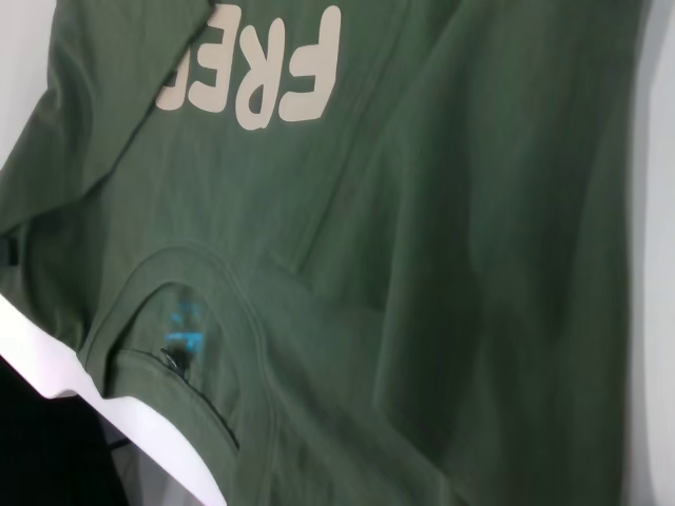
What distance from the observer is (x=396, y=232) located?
236 mm

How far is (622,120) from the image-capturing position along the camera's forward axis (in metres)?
0.182

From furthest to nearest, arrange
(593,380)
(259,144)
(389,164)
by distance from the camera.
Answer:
(259,144) → (389,164) → (593,380)

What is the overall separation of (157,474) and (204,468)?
496 millimetres

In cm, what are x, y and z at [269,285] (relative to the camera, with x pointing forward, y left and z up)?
(29.3, 3.4, -1.4)

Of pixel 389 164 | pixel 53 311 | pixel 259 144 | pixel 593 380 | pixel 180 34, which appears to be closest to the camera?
pixel 593 380

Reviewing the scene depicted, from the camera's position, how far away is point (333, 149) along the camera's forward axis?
0.865 ft

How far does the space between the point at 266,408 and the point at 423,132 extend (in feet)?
0.488

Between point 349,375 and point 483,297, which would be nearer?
point 483,297

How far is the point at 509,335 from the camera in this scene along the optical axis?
201 mm

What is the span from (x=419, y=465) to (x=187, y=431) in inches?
6.15

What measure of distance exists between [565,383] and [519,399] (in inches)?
0.59

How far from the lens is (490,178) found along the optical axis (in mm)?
203

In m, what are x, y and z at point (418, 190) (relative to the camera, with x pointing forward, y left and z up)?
(0.214, -0.025, 0.022)

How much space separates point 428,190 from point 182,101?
19.2 cm

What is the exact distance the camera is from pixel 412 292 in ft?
0.695

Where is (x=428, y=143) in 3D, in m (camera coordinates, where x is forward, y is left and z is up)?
(0.218, -0.029, 0.038)

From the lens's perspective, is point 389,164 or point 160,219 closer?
point 389,164

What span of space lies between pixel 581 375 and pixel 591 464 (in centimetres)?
2.6

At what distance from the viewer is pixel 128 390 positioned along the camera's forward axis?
15.33 inches

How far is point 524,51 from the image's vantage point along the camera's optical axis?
0.197 m

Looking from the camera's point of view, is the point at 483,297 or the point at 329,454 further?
the point at 329,454

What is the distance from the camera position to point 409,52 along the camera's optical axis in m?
0.235
